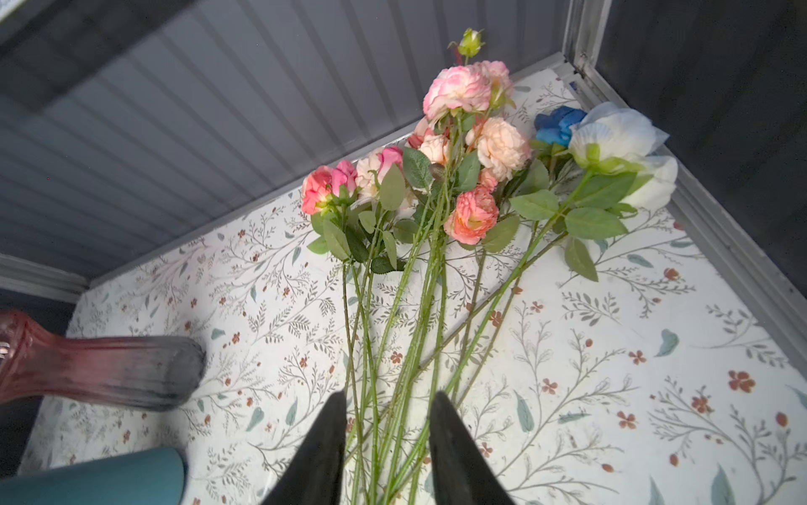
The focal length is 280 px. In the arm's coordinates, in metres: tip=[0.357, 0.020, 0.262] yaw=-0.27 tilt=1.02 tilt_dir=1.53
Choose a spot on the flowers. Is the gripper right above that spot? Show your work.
Flowers: at (436, 197)
Spot straight below the gripper: (474, 416)
Error right in the image ~ -0.010 m
Error up in the image ~ 0.226 m
Image right, in the arm's axes = (cos(yaw), sin(yaw)) = (cos(-0.27), sin(-0.27)) = (0.964, -0.267)
Image up, in the arm's axes = (-sin(yaw), cos(yaw)) = (0.267, 0.964)
Move = error right * image right + error up * image up = -0.010 * (0.964, -0.267) + 0.226 * (0.267, 0.964) = (0.051, 0.221) m
Goal = tip + move = (0.357, 0.020) + (0.051, 0.221) = (0.408, 0.241) m
Length of the move = sqrt(0.051**2 + 0.221**2) = 0.227 m
Lined up (within 0.02 m)? 0.227 >= 0.02, so no
